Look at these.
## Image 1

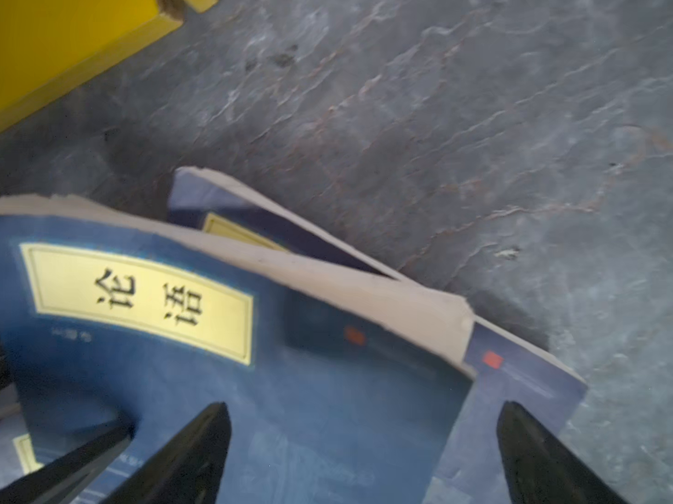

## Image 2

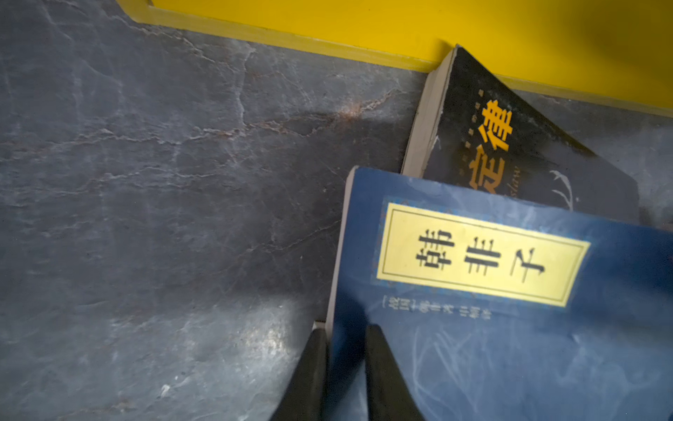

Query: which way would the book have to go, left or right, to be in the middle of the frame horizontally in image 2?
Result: left
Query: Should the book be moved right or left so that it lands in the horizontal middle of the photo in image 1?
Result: right
